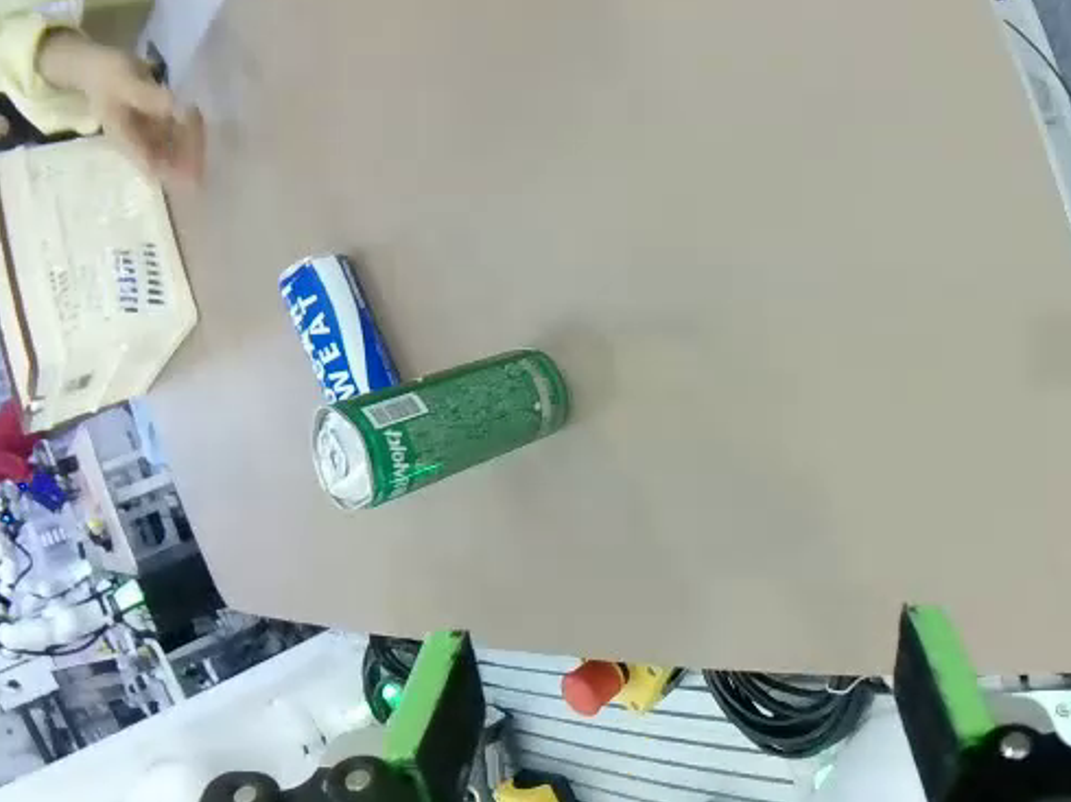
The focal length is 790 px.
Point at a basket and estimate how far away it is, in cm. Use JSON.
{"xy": [90, 291], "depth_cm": 65.7}
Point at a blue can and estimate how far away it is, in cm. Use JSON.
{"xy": [328, 309], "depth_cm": 48.4}
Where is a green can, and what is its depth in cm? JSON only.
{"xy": [387, 444], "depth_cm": 32.9}
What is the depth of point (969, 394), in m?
0.278
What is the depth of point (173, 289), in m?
0.735
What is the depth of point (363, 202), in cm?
48.6
